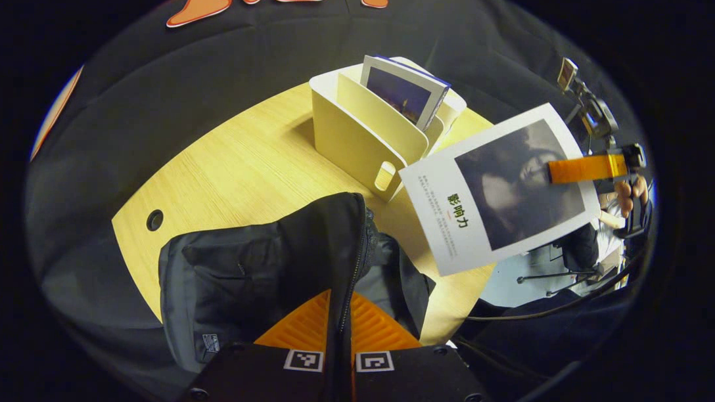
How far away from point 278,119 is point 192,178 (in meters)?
0.270

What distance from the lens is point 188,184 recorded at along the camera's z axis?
1.163 feet

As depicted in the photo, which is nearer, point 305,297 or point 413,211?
point 305,297

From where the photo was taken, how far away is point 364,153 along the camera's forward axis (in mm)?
346

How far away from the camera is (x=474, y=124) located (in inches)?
25.13

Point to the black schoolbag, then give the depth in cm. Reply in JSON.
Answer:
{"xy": [247, 273], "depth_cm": 26.9}

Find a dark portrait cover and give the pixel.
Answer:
(500, 192)

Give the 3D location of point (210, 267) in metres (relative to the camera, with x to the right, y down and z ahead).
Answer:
(-0.223, 0.114, 0.249)

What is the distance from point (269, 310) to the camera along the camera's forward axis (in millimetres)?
252

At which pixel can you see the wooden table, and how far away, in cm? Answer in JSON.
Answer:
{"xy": [234, 169], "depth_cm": 39.1}

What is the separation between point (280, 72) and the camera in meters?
0.440

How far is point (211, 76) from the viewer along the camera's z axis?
0.290 metres

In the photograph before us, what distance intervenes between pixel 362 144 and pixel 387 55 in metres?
0.605

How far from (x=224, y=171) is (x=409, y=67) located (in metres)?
0.435

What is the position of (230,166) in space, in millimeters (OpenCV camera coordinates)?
(-272, -89, 392)

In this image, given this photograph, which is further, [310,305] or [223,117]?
[223,117]

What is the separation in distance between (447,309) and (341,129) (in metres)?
0.426

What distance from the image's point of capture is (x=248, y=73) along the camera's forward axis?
1.190ft

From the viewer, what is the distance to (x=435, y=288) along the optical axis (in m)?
0.352

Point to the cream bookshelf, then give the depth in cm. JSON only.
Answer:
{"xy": [345, 135], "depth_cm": 34.1}

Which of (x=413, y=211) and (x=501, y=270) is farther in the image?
(x=501, y=270)
